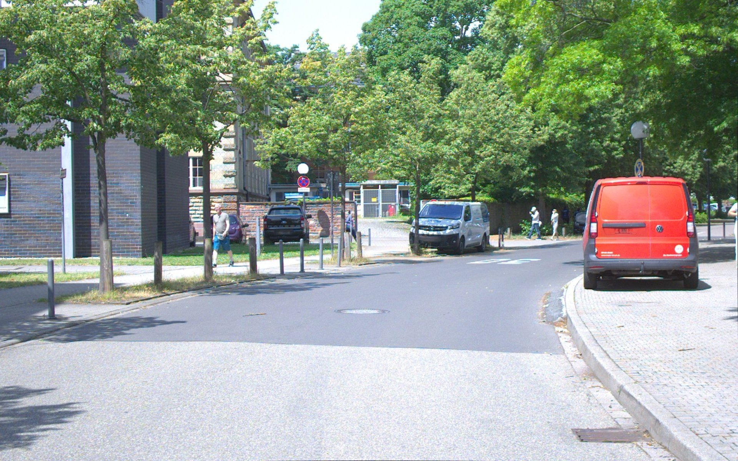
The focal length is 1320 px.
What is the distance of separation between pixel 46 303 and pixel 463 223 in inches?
1087

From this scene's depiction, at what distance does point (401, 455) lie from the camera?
26.5ft

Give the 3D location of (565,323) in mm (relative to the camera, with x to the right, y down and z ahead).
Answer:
(2476, 1204, 16405)

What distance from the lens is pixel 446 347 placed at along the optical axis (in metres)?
14.0

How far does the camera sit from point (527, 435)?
887 cm

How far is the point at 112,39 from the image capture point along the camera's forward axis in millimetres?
20540

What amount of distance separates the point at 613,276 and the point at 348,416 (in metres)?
12.1

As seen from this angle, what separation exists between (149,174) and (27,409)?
31.0 meters

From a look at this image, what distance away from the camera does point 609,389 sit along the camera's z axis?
1094 centimetres

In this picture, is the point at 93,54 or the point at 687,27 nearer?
the point at 93,54

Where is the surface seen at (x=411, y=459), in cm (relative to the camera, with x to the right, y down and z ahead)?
(27, 140, 796)

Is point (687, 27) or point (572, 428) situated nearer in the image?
point (572, 428)

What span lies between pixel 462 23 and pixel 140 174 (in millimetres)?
39933

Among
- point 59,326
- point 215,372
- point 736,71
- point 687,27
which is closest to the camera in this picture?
point 215,372

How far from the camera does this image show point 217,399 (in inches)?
410

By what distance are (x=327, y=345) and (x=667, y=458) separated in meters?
6.74

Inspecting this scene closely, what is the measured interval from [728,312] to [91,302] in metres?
9.80

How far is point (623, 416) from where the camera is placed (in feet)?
31.7

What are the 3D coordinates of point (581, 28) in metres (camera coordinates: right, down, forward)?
(5.89, -5.38, 36.06)

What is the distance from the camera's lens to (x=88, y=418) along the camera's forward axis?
375 inches

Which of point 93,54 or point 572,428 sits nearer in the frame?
point 572,428

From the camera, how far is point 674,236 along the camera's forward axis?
20333 mm

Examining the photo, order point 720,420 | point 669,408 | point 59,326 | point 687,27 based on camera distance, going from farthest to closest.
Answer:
point 687,27
point 59,326
point 669,408
point 720,420
